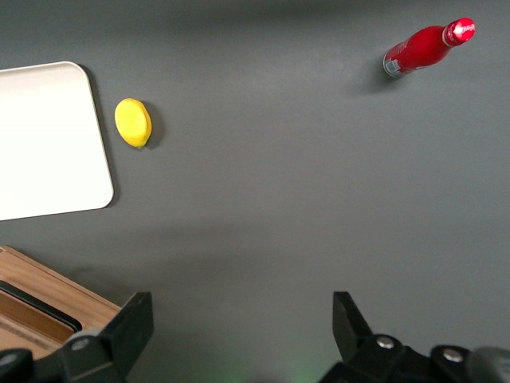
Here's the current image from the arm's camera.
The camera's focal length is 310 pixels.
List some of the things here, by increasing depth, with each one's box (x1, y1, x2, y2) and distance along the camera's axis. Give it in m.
red bottle: [383, 18, 476, 77], 0.412 m
wooden box: [0, 246, 120, 359], 0.499 m
yellow lemon: [115, 98, 152, 148], 0.532 m
white tray: [0, 61, 113, 220], 0.581 m

